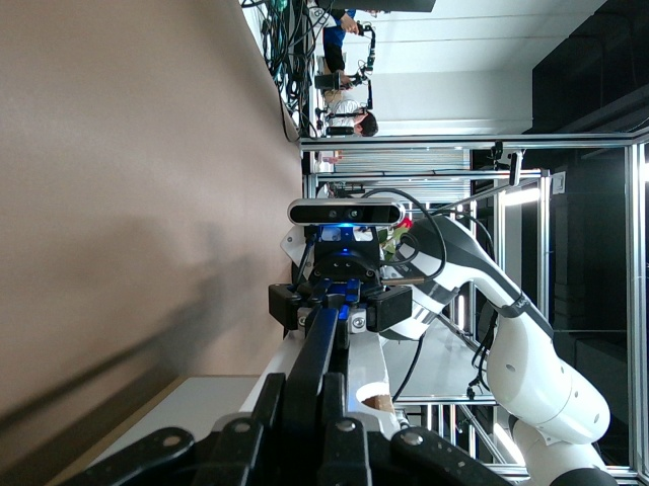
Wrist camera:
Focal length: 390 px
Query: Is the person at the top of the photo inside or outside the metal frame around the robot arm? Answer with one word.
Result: Outside
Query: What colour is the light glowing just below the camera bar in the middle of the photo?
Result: The light is blue.
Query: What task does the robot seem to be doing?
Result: It isn't clear what task is going on, as the gripper isn't plainly holding or working on anything.
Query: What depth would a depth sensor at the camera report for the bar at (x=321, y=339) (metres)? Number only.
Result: 0.177
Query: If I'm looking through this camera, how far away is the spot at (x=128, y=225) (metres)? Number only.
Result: 0.311
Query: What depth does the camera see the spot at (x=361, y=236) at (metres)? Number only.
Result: 0.371
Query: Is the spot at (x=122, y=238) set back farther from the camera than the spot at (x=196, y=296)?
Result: no
